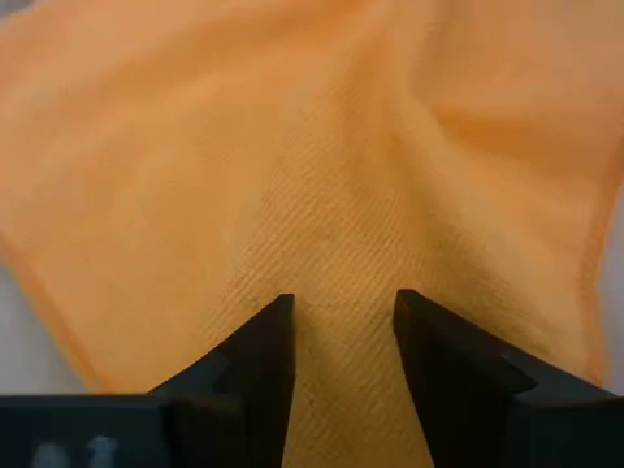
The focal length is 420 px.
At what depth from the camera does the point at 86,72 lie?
0.498 ft

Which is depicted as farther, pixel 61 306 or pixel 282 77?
pixel 282 77

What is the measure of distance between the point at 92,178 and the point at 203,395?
0.103 metres

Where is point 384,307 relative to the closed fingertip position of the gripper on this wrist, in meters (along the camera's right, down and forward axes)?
(0.010, -0.002, -0.003)

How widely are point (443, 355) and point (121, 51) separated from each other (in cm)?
15.1

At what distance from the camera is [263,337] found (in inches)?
3.06

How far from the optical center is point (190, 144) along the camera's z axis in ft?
0.450

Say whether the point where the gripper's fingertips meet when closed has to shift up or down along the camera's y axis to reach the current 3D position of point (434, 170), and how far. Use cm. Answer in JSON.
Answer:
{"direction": "up", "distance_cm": 3.8}

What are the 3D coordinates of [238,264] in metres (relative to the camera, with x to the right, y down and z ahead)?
(-0.019, 0.008, 0.111)

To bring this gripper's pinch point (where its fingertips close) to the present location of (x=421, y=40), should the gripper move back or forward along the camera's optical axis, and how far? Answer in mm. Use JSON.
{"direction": "forward", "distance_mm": 32}

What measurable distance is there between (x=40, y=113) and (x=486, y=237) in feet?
0.500

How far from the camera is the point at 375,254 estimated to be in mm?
112

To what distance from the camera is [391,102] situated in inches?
5.20

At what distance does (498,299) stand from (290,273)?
5.1 centimetres

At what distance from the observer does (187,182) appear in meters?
0.131

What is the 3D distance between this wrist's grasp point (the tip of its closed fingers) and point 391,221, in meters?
0.028

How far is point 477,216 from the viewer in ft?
0.358

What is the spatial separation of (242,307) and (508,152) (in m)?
0.093

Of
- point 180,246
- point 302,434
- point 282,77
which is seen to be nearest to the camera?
point 302,434

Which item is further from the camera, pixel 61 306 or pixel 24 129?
pixel 24 129

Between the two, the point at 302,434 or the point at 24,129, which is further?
the point at 24,129

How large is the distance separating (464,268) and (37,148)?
0.142 meters

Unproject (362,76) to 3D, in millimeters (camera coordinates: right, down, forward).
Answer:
(16, -51, 136)

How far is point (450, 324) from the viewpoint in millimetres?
83

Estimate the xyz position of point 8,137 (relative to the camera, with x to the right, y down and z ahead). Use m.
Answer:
(-0.106, -0.034, 0.144)

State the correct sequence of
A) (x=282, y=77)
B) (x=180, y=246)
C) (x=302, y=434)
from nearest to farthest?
(x=302, y=434)
(x=180, y=246)
(x=282, y=77)

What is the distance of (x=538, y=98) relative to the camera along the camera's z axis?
13.4cm
